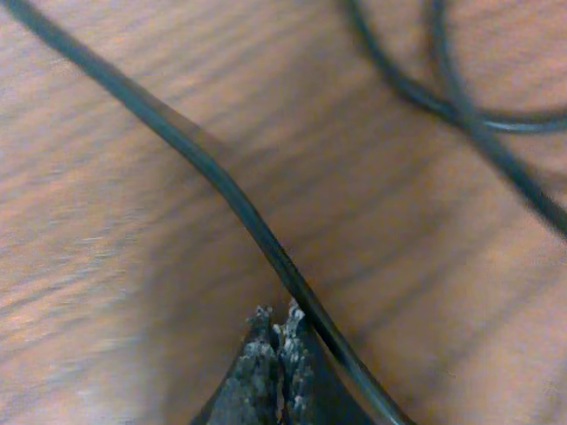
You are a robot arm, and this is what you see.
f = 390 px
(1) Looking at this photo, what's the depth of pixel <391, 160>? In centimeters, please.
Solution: 10.6 centimeters or so.
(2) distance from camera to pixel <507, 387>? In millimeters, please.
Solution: Close to 98 millimeters.
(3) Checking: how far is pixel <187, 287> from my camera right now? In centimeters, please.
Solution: I'd estimate 10.2 centimeters.
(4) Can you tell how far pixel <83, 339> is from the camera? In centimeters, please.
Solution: Close to 10.1 centimeters.
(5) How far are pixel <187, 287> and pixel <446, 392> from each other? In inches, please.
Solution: ~2.8 inches
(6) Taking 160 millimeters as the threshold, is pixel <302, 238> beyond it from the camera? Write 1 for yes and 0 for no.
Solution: 0
